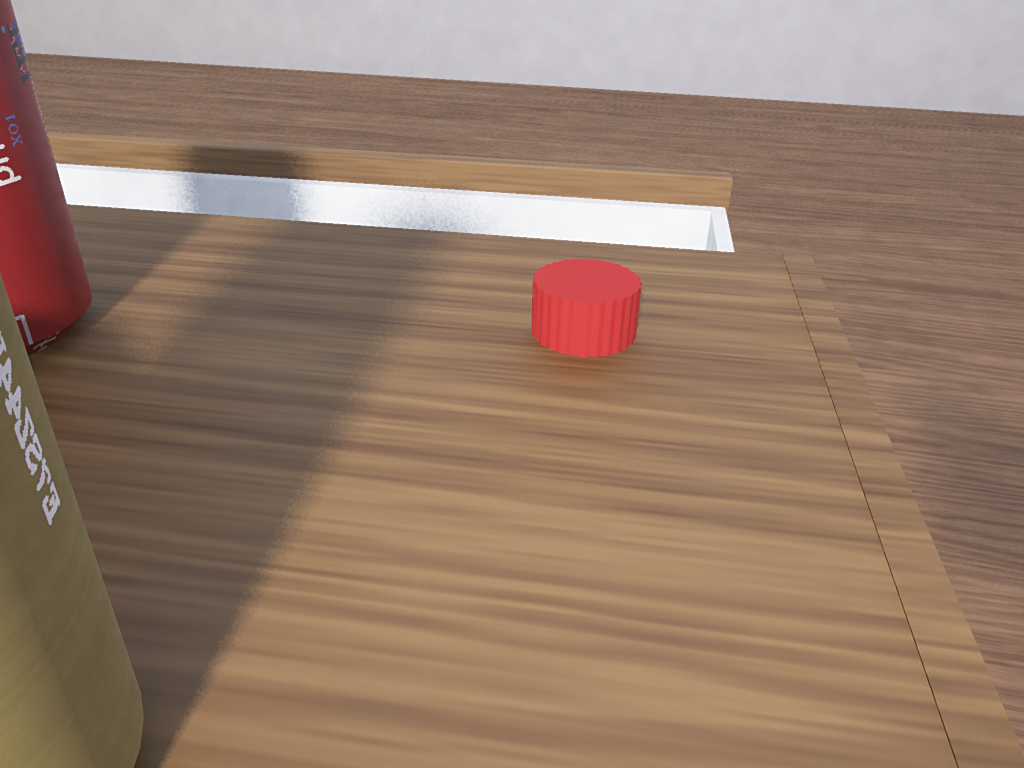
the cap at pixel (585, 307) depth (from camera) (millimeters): 234
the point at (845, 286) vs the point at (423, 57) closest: point at (845, 286)
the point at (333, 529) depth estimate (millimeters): 175
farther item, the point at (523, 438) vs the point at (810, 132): point at (810, 132)
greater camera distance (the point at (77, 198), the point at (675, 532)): point at (77, 198)
